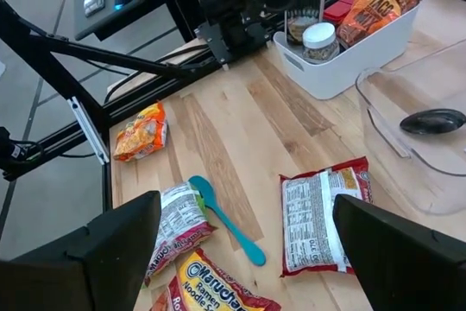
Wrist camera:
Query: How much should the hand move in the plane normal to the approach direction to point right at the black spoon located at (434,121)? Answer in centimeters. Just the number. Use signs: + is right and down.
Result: [+26.7, +2.9]
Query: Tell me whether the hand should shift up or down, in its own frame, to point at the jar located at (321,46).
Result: up
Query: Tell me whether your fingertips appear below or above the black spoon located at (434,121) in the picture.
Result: below
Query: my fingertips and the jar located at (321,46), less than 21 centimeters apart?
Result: no
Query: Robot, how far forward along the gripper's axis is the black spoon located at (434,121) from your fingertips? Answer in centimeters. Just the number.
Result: 26.4
